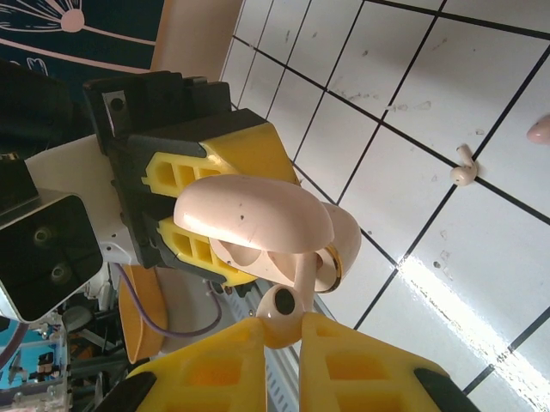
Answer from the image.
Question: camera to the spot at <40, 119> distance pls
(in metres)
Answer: 0.193 metres

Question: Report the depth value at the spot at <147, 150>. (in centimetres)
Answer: 13.6 centimetres

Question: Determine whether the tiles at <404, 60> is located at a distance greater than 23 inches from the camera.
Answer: No

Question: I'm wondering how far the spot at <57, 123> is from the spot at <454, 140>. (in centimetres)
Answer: 28.3 centimetres

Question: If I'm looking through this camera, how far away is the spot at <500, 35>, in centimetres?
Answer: 24.8 centimetres

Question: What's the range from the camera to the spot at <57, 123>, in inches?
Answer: 7.8 inches

